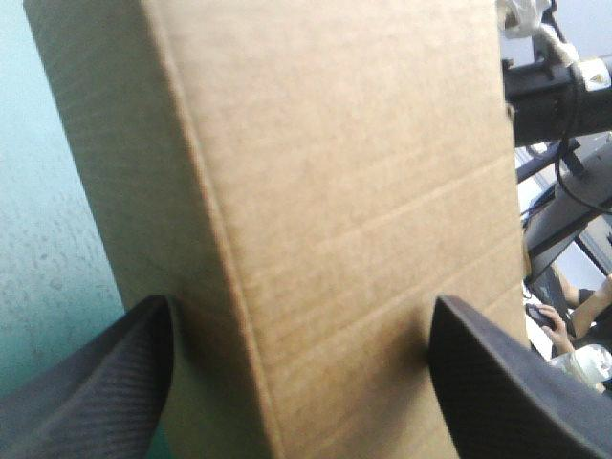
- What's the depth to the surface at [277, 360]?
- Approximately 9.6 cm
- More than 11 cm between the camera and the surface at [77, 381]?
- No
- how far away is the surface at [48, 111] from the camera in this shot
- Approximately 46.6 cm
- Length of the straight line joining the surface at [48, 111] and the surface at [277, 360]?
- Approximately 45.9 cm
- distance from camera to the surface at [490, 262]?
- Approximately 14.7 cm
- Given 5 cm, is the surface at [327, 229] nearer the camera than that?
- No
